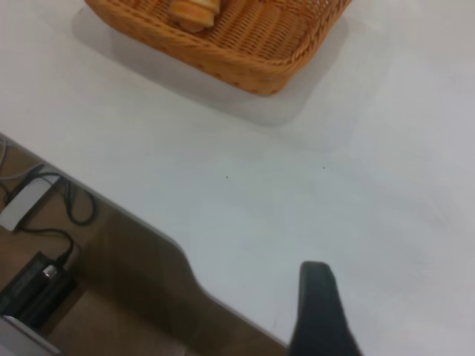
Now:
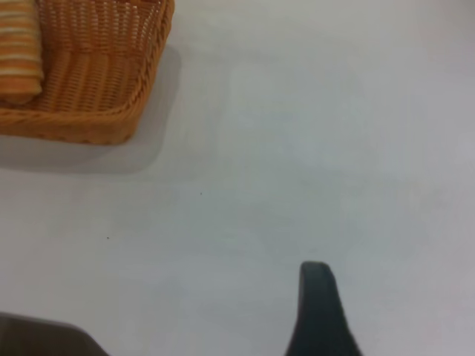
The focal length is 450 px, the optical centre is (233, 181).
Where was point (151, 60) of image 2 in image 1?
[325, 23]
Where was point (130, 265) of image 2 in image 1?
[239, 208]
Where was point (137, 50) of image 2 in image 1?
[311, 11]
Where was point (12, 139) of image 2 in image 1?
[174, 61]
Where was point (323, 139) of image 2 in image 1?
[469, 156]
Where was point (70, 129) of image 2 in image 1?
[229, 67]
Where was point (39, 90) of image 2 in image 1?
[211, 23]
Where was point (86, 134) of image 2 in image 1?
[240, 77]
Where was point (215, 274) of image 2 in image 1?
[313, 247]
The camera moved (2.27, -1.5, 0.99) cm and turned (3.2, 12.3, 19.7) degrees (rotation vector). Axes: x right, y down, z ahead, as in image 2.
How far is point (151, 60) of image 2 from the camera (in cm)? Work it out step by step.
Match in image 1: (325, 23)
Lens distortion: small
Without the rotation = (325, 23) rotated by (-3.2, -12.3, -19.7) degrees = (176, 47)
Parallax in x = 176 − 151 = 25 px
Pixels from centre = 176 − 233 = -57 px
Depth = (focal length × move right − pixels from centre × move ahead) ÷ parallax = (450 × 2.27 − (-57) × 0.99) ÷ 25 = (1021.5 − (-56.43)) ÷ 25 = 1077.93 ÷ 25 = 43.1 cm
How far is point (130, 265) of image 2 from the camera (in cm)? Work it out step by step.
Match in image 1: (239, 208)
Lens distortion: small
Without the rotation = (239, 208) rotated by (-3.2, -12.3, -19.7) degrees = (156, 247)
Parallax in x = 156 − 130 = 26 px
Pixels from centre = 156 − 233 = -77 px
Depth = (focal length × move right − pixels from centre × move ahead) ÷ parallax = (450 × 2.27 − (-77) × 0.99) ÷ 26 = (1021.5 − (-76.23)) ÷ 26 = 1097.73 ÷ 26 = 42.2 cm
